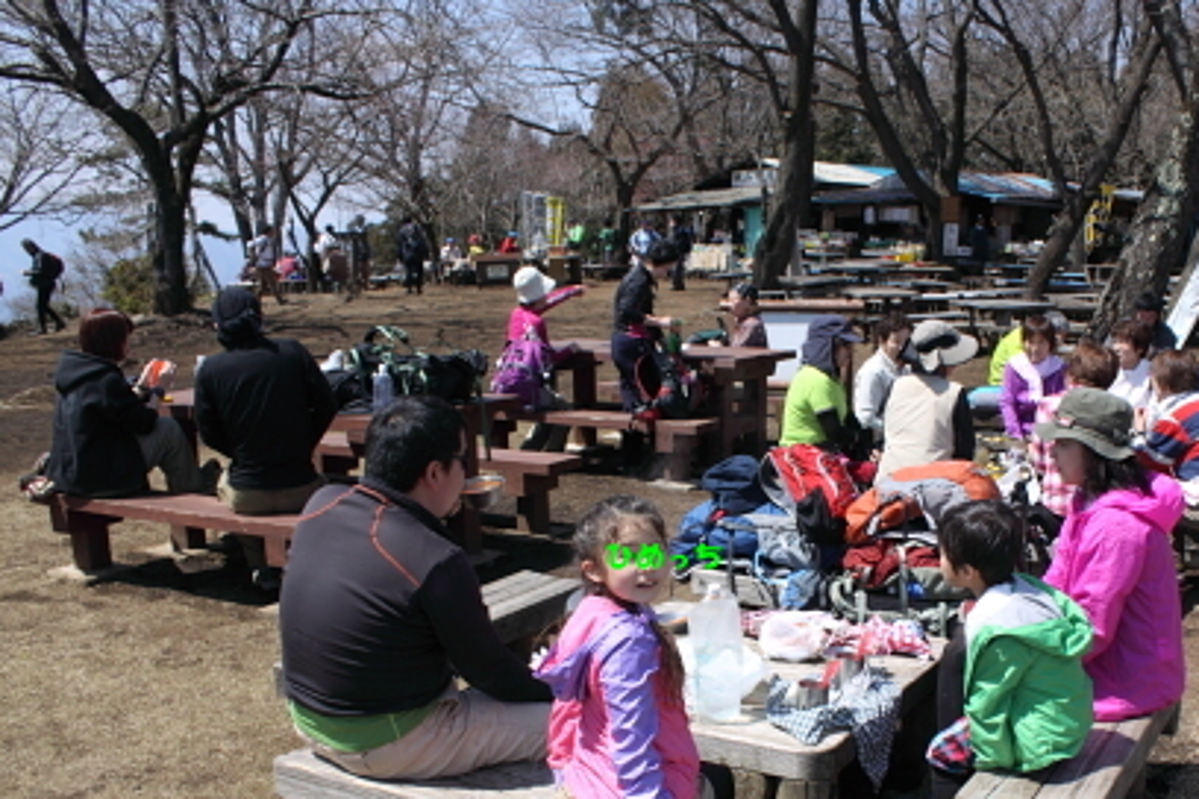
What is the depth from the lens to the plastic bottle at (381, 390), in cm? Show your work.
Opposite edges: (382, 363), (382, 410)
Actual size across the line of sight ≈ 26.2 cm
Apparent size = 410 - 363 = 47 px
Focal length ≈ 1260 px
Distance = focal length × actual size / apparent size = 1260 × 26.2 / 47 = 702.4 cm
